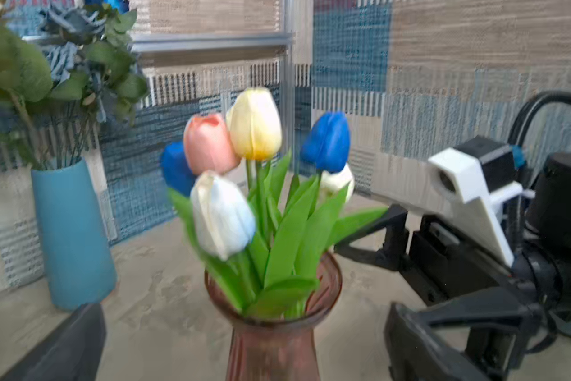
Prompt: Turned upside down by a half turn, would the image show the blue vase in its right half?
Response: yes

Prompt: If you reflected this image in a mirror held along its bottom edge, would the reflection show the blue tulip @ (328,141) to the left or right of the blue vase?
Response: right

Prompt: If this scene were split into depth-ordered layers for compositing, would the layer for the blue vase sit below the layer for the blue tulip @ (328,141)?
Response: yes

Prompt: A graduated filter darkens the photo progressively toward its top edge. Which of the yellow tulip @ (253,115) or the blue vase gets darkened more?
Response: the yellow tulip

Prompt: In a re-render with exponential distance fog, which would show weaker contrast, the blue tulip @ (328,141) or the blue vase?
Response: the blue vase

